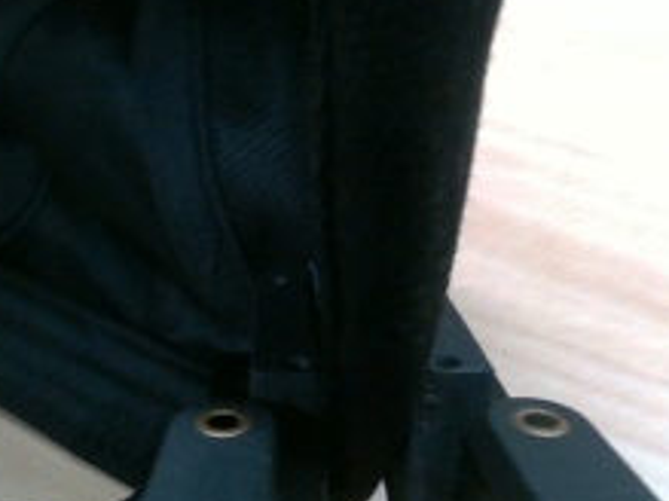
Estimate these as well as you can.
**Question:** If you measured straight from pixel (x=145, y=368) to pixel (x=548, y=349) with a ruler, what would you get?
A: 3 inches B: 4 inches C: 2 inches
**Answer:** B: 4 inches

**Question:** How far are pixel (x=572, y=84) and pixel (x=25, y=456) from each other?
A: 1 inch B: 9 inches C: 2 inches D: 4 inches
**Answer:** B: 9 inches

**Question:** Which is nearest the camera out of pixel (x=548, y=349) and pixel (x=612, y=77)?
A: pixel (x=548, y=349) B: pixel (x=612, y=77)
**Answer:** A: pixel (x=548, y=349)

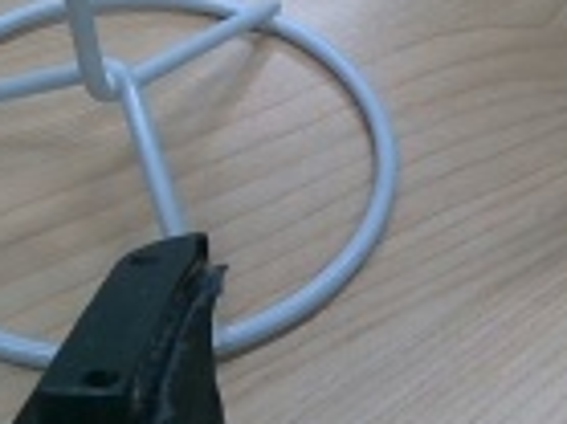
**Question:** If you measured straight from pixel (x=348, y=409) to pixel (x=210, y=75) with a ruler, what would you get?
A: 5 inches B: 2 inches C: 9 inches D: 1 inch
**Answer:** A: 5 inches

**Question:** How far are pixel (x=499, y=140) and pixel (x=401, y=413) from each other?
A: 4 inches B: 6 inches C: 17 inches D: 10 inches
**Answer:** A: 4 inches

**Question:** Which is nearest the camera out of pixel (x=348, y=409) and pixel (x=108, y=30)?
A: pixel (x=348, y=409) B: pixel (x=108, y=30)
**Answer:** A: pixel (x=348, y=409)

